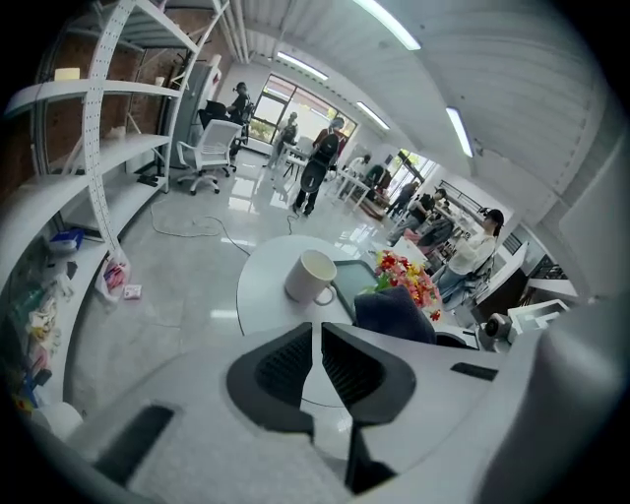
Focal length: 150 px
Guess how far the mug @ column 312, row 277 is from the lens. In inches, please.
10.6

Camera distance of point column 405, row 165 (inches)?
164.4

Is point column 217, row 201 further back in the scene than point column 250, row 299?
yes

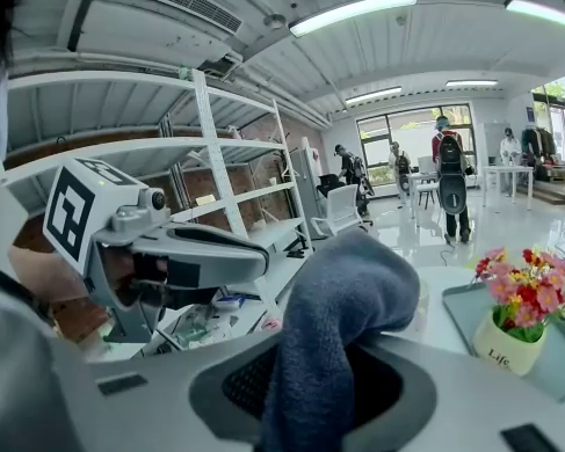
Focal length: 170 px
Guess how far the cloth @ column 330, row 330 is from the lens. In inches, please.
2.5

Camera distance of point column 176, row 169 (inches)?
55.9

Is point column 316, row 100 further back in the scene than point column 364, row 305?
yes

